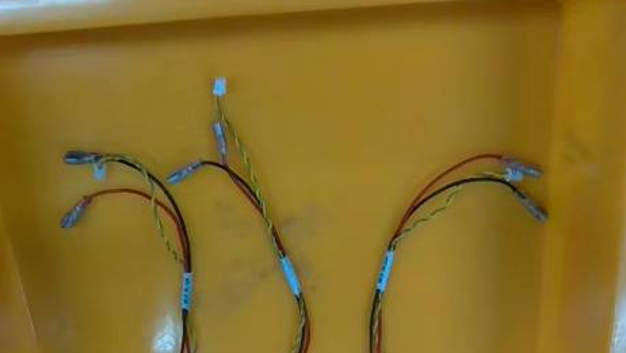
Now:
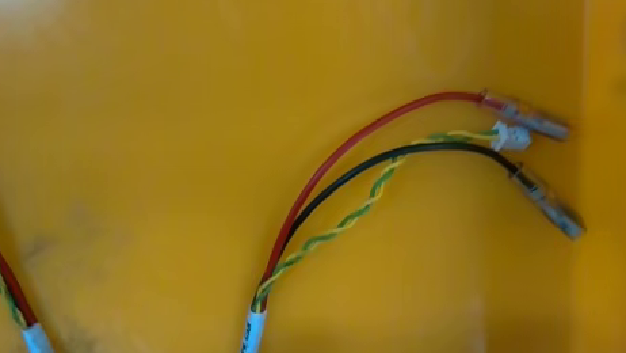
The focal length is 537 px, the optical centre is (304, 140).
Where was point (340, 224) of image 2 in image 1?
[432, 214]
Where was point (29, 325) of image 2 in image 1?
[283, 256]
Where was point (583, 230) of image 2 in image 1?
[547, 217]
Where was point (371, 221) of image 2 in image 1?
[446, 212]
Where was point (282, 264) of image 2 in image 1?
[404, 230]
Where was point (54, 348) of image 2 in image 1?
[293, 267]
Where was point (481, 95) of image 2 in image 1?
[500, 156]
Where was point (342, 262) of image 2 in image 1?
[431, 230]
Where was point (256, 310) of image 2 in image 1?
[390, 250]
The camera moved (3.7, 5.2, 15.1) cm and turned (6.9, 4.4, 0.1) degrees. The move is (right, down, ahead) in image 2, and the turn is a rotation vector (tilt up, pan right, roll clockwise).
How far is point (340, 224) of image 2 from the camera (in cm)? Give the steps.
Match in image 1: (432, 214)
Lens distortion: small
Corrected for the turn = (432, 214) rotated by (-6.9, -4.4, -0.1) degrees = (392, 279)
Shift in y = 279 - 224 = 55 px
Pixels from centre = 279 - 140 = 139 px
Depth = (focal length * move down - pixels from centre * move ahead) / shift = (537 * 5.2 - 139 * 15.1) / 55 = (2792.4 - 2098.9) / 55 = 693.5 / 55 = 12.6 cm
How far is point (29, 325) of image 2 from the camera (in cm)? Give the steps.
Match in image 1: (283, 256)
Lens distortion: small
Corrected for the turn = (283, 256) rotated by (-6.9, -4.4, -0.1) degrees = (240, 327)
Shift in x = 240 - 29 = 211 px
Pixels from centre = 240 - 304 = -64 px
Depth = (focal length * move right - pixels from centre * move ahead) / shift = (537 * 3.7 - (-64) * 15.1) / 211 = (1986.9 - (-966.4)) / 211 = 2953.3 / 211 = 14.0 cm
